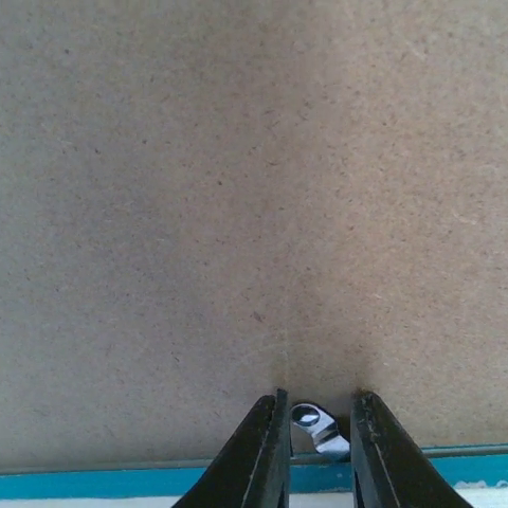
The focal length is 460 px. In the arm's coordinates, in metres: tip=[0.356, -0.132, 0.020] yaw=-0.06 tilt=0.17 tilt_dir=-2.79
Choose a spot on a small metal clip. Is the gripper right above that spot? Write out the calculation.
Small metal clip: pixel (321, 429)
Where the gripper would land: (319, 415)
Error right in the picture ≈ 0.000 m
Error up in the picture ≈ -0.003 m
Picture right, in the arm's axes = (cos(yaw), sin(yaw)) = (cos(-0.06), sin(-0.06)) = (0.998, -0.060)
Picture up, in the arm's axes = (-sin(yaw), cos(yaw)) = (0.060, 0.998)
Move = error right × picture right + error up × picture up = 0.000 × (0.998, -0.060) + (-0.003) × (0.060, 0.998) = (0.000, -0.003) m
Goal = tip + move = (0.356, -0.132) + (0.000, -0.003) = (0.356, -0.135) m
Length of the move = √(0.000² + (-0.003)²) = 0.003 m
Lined up (within 0.02 m)? 0.003 < 0.02, so yes
